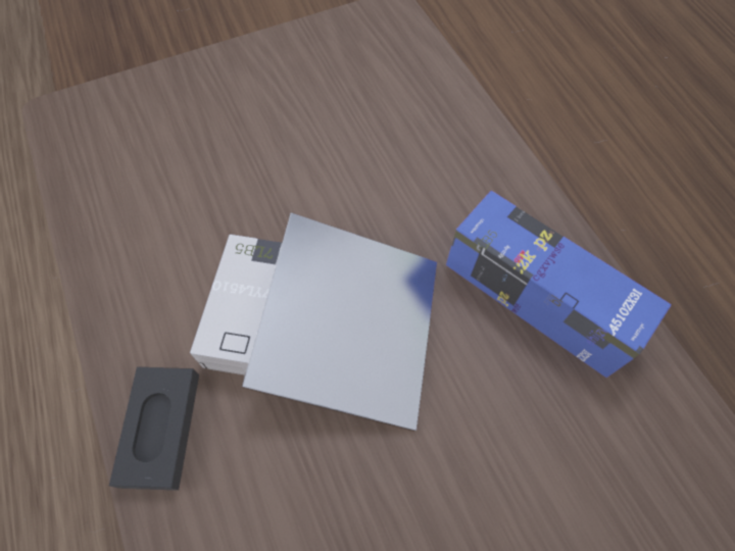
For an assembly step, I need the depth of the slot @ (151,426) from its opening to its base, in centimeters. 0.5 centimetres
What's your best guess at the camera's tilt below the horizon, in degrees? 63°
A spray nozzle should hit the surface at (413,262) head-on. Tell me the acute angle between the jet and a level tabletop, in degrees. 70°
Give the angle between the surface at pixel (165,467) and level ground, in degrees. 0°
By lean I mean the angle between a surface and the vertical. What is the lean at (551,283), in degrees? 90°
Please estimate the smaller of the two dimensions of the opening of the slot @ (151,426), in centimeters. 2.0 centimetres
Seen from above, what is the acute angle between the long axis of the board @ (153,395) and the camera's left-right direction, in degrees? 88°
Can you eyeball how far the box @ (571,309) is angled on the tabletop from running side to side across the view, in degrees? 40°
